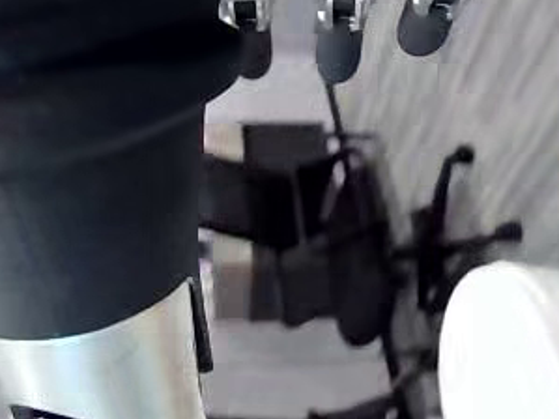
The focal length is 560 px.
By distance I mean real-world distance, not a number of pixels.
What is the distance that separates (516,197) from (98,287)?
1.48 meters

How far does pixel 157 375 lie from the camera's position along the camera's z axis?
81 millimetres

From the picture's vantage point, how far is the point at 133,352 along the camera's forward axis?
76 millimetres

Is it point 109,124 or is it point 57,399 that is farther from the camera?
point 57,399

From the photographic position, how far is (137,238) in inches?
2.61

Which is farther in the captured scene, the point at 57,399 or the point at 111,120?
the point at 57,399

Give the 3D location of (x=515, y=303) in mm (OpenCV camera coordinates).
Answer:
(276, 110, 688)

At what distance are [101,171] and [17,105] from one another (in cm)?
1.1

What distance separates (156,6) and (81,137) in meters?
0.01

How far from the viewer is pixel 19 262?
0.06 meters

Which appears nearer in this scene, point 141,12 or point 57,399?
point 141,12

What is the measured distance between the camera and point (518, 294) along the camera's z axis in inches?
26.93

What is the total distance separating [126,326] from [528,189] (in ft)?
4.69

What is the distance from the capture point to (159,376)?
0.08m

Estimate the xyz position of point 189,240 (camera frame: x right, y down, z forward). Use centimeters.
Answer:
(-1.2, 0.4, 7.5)

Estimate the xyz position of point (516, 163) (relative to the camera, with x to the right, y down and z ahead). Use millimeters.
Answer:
(570, -112, 1409)

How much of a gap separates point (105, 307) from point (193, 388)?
0.03 metres

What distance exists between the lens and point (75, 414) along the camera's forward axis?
0.257ft

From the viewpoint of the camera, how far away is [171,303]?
0.08m

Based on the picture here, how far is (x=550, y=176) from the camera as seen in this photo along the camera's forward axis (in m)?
1.28

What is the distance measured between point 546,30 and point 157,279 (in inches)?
54.21
